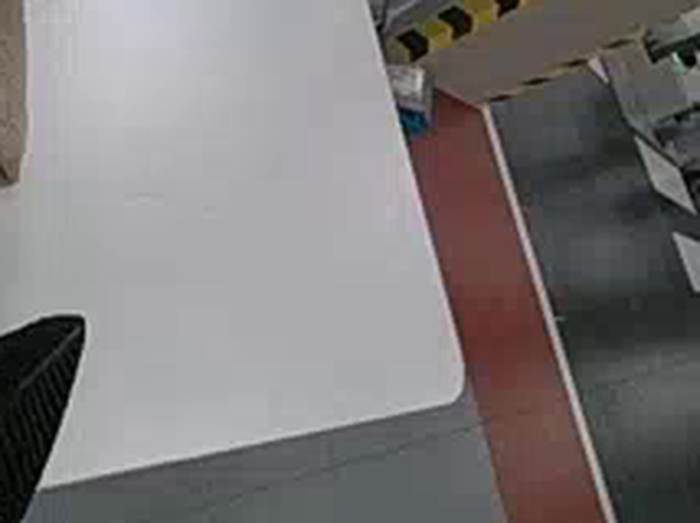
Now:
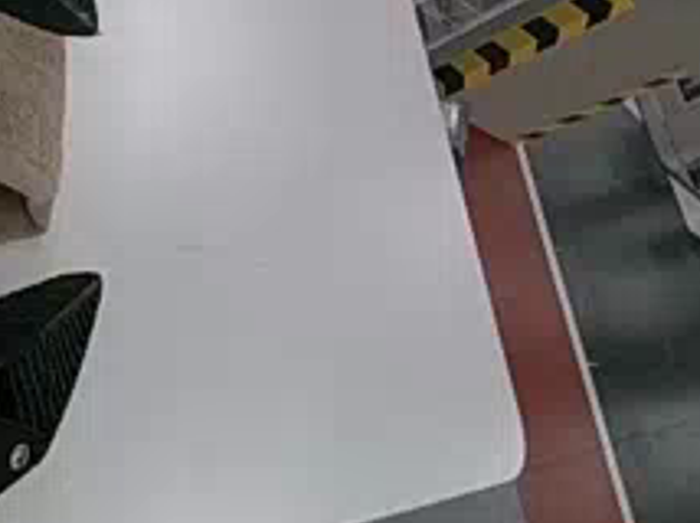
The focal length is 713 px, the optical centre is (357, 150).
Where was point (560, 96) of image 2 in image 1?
[524, 58]
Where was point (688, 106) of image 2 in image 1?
[654, 66]
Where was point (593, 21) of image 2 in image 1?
out of view
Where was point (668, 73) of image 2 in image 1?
[630, 34]
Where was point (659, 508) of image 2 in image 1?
[623, 453]
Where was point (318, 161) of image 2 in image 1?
[264, 119]
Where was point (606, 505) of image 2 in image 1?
[572, 450]
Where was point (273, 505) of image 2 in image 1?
[223, 415]
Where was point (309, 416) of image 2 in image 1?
[256, 342]
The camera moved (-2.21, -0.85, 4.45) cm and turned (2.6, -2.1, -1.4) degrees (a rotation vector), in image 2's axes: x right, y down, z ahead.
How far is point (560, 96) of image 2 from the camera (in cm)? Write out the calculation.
Match in image 1: (524, 58)
Lens distortion: small
Corrected for the turn = (524, 58) rotated by (-2.6, 2.1, 1.4) degrees = (553, 94)
Disparity in x = 553 - 560 = -7 px, too small to triangulate
Depth by eye ~ 294.7 cm
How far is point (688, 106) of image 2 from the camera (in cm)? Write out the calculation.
Match in image 1: (654, 66)
Lens distortion: small
Corrected for the turn = (654, 66) rotated by (-2.6, 2.1, 1.4) degrees = (685, 105)
Disparity in x = 685 - 688 = -3 px, too small to triangulate
Depth by eye ~ 685.0 cm
